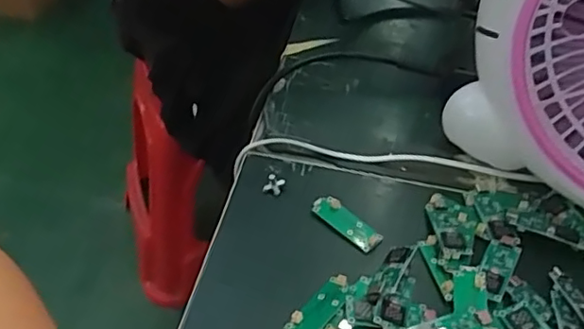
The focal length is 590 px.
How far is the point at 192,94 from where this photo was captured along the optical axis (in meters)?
0.897

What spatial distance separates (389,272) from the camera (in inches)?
13.82

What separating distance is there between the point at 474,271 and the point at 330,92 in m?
0.213

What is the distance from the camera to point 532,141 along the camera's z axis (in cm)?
39.9

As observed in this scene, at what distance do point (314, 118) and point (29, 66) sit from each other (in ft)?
5.861

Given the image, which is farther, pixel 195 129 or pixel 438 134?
pixel 195 129

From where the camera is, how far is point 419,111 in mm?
488

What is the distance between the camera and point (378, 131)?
46.1 cm

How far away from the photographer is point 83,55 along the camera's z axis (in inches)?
74.05

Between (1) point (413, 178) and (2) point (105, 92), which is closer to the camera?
(1) point (413, 178)

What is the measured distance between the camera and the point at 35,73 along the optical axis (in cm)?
198.0

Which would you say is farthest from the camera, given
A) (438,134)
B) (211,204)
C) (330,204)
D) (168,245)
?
(168,245)

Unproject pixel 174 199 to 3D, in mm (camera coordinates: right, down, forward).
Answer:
(-222, 65, 1106)

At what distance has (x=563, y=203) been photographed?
15.90 inches

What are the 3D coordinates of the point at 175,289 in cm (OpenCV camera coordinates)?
(-23.6, 25.3, 118.5)

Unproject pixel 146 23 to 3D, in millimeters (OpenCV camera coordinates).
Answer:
(-216, -211, 875)

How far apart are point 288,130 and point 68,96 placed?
168.9cm

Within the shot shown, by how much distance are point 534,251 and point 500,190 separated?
0.062 meters

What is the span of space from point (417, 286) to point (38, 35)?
1.876 metres

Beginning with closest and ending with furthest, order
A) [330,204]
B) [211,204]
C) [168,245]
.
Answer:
[330,204] < [211,204] < [168,245]

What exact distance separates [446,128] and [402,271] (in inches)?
6.09

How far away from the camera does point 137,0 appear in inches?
33.39

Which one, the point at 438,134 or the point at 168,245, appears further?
the point at 168,245
